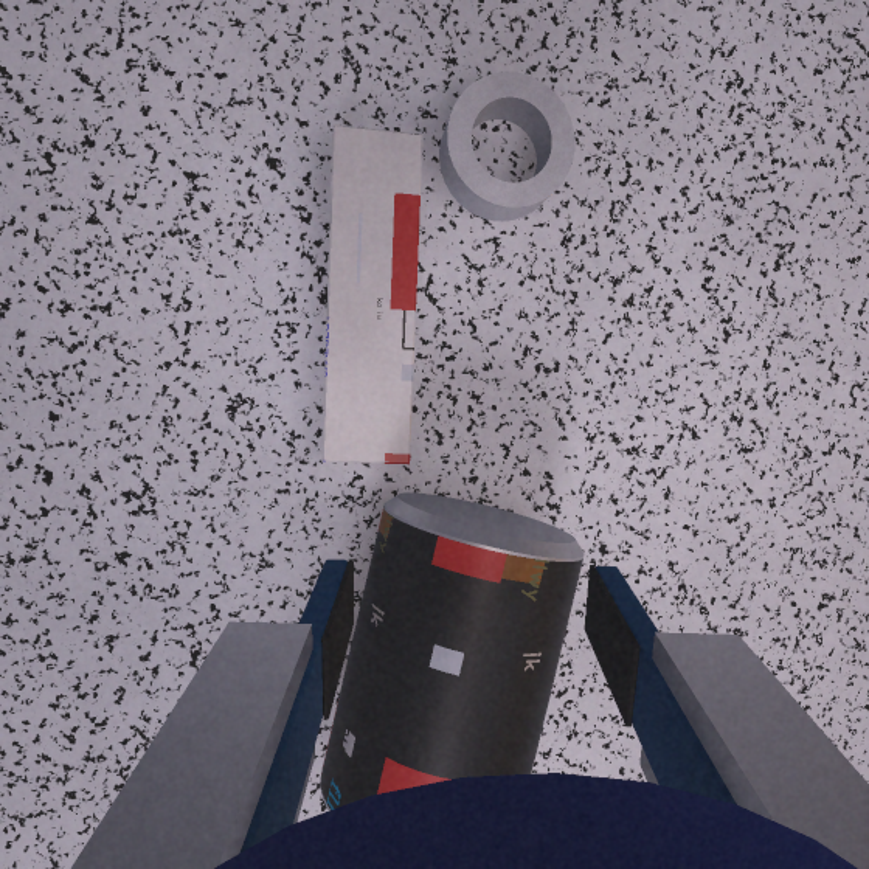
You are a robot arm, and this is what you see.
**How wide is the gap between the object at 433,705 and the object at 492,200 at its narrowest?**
about 4.6 in

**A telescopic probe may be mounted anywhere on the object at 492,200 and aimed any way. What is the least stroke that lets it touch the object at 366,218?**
about 0.4 in

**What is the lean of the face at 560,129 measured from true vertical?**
about 90°

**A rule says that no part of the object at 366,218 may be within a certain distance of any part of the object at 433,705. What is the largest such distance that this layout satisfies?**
about 0.4 in

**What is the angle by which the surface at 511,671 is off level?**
about 16°

